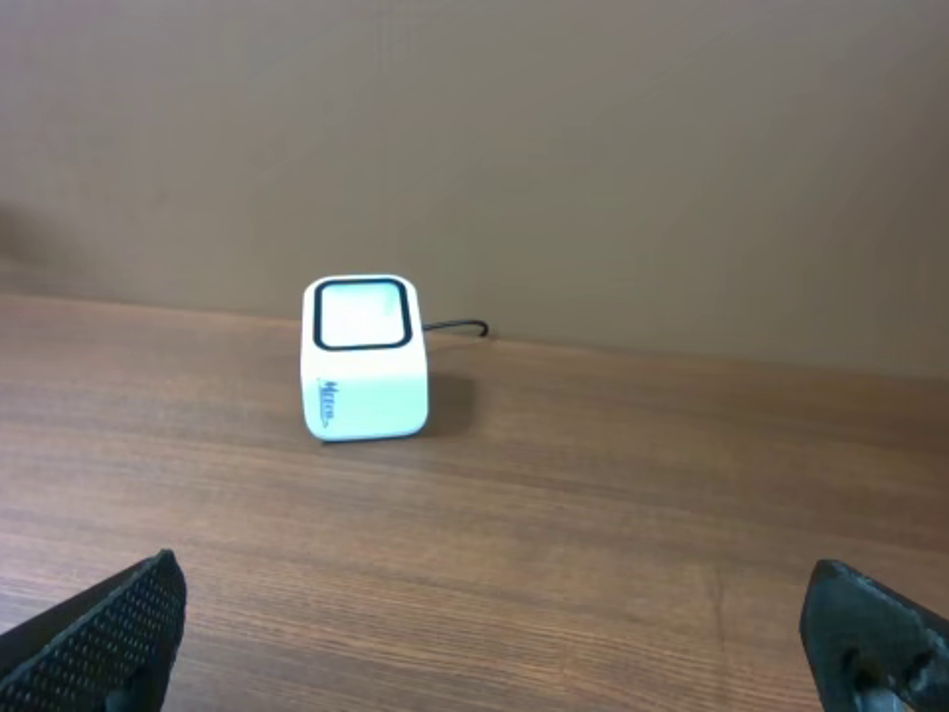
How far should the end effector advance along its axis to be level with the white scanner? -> 13.1 inches
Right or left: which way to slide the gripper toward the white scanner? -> left
